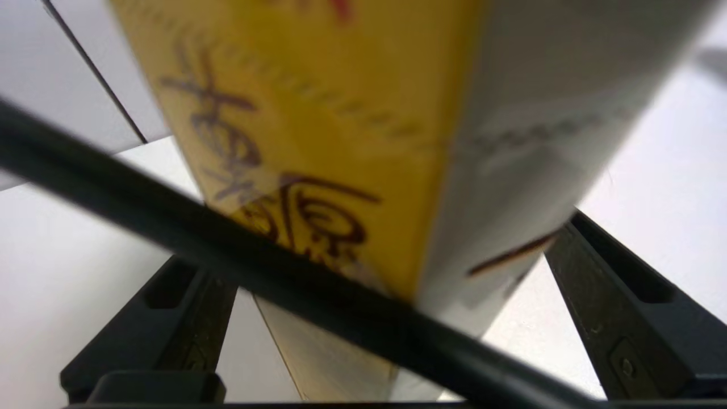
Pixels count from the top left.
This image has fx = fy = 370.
* **point (88, 221) z-depth:** 10.2in
* **point (691, 244)/point (578, 253) closer to camera:** Point (578, 253)
* **range offset point (36, 313) behind point (104, 367):** 6.3in
* **point (694, 191) or point (90, 385) in front:** Point (90, 385)
* **distance between point (36, 313) and point (88, 221):** 2.6in
